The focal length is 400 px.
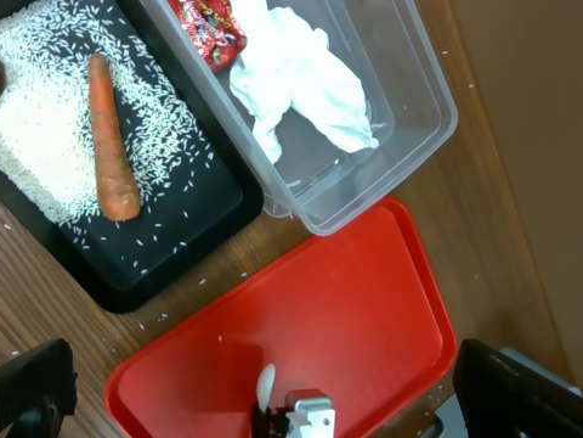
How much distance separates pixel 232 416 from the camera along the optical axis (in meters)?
0.47

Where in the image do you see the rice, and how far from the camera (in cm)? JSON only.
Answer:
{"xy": [22, 116], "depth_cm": 32.2}

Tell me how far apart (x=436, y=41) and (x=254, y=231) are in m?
0.32

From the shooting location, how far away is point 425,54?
359 millimetres

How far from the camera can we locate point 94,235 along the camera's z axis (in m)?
0.36

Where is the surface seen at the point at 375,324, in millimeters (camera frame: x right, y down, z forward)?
(110, 139, 527)

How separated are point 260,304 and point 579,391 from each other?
2.154ft

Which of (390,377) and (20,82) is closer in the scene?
(20,82)

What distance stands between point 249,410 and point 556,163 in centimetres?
47.9

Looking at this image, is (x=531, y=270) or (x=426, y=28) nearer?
(x=426, y=28)

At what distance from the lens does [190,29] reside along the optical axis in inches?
13.51

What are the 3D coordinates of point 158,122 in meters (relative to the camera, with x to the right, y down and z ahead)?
(-0.128, -0.092, 0.370)

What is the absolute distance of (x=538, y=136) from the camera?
49.3 centimetres

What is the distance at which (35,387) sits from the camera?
3.03 inches

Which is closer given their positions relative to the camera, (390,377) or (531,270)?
(390,377)

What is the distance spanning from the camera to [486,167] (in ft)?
1.81

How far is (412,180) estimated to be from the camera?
0.51m

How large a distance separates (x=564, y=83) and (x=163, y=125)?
0.42 metres
